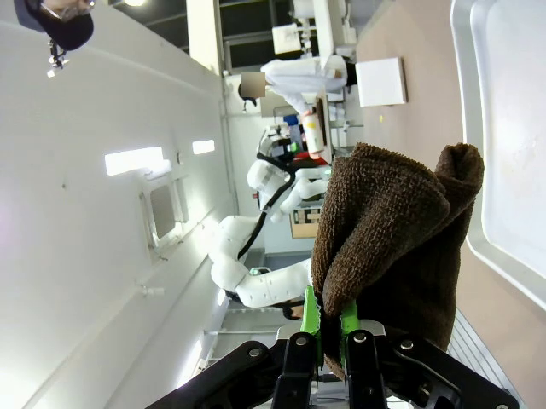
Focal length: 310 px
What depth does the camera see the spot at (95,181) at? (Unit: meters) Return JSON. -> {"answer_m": 2.11}
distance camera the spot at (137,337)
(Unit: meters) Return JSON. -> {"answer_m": 2.44}
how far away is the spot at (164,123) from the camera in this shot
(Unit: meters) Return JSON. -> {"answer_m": 3.32}
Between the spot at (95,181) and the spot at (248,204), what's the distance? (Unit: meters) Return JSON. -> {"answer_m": 4.29}
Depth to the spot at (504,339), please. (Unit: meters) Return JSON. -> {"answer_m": 0.30}
